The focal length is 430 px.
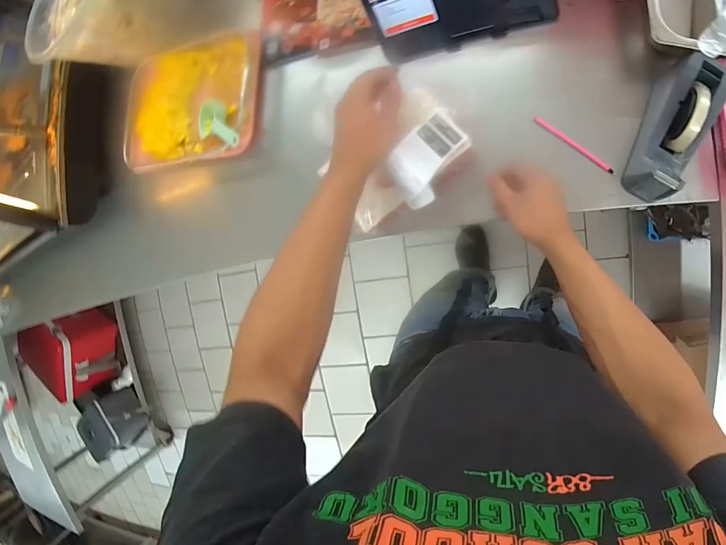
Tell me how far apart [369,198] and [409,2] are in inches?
10.44

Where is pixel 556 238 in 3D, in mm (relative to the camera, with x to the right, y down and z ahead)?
(206, -40, 427)

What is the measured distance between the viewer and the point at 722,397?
1.501ft

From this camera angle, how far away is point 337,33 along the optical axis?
0.56m

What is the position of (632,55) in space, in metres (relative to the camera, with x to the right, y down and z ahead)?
(0.370, -0.341, 0.483)

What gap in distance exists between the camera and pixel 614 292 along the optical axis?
373 mm

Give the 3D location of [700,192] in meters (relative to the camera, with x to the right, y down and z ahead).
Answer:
(0.450, -0.125, 0.445)

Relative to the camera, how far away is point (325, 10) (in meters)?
0.57

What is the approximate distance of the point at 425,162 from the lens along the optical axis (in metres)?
0.48

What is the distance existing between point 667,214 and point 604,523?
1.06 metres

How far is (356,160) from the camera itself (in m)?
0.44

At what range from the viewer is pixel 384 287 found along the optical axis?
1.45m

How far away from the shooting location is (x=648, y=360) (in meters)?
0.33

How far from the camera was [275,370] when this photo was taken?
13.11 inches

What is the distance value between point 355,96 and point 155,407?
162.9 cm
